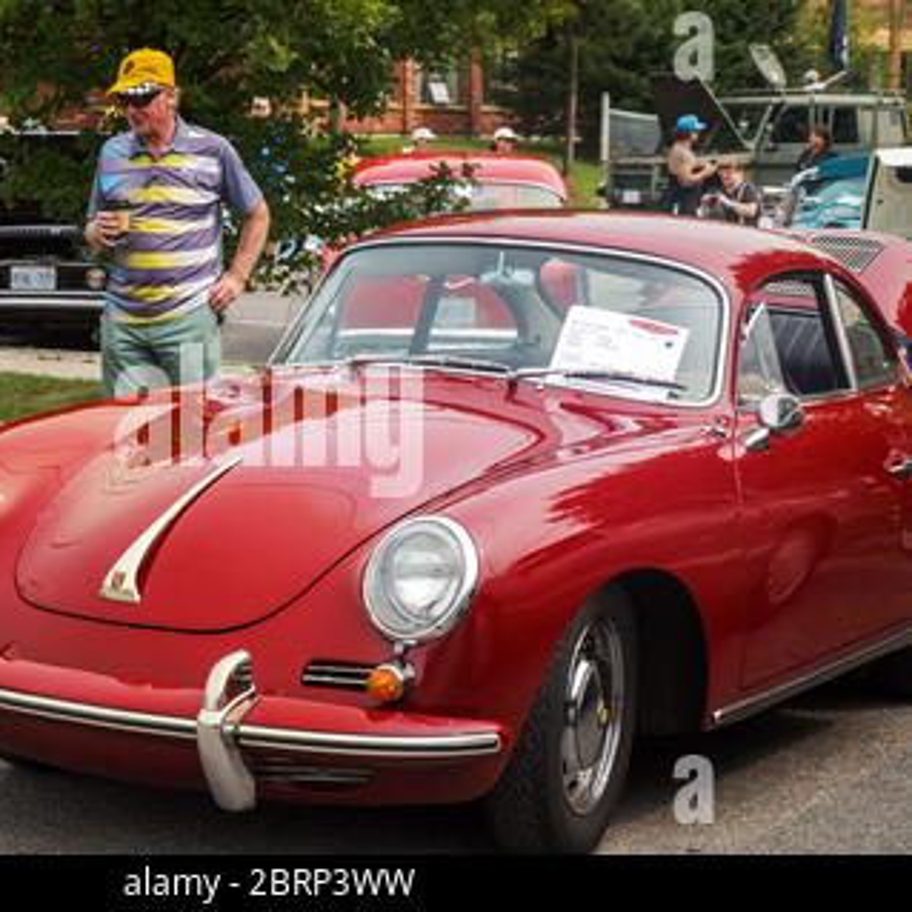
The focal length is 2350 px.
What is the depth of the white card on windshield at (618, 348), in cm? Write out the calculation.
Endpoints: (557, 337), (684, 351)
Physical size: about 34.6 cm
Size in pixels = sqrt((684 - 557)^2 + (351 - 337)^2) = 128 px
Distance = focal length * physical size / size in pixels = 2350 * 34.6 / 128 = 635.2 cm
